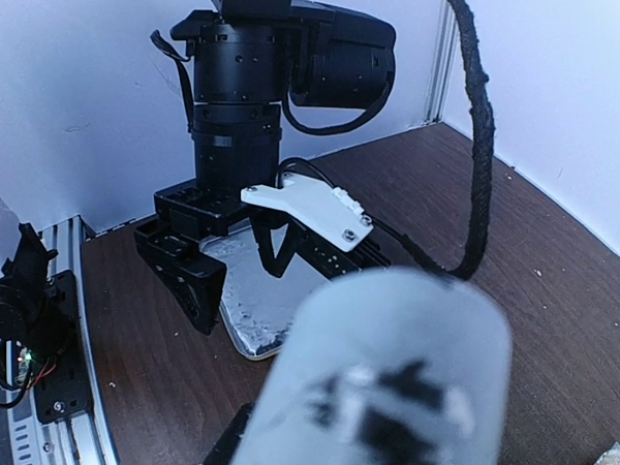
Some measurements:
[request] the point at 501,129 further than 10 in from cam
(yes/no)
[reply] yes
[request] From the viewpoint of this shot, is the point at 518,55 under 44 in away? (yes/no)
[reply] yes
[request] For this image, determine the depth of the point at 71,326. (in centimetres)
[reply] I'd say 32.5 cm.
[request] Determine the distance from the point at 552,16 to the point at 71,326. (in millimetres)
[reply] Around 799 mm.
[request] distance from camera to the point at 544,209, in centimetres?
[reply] Roughly 49.0 cm from the viewpoint.
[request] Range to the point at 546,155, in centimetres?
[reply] Its depth is about 51.3 cm.
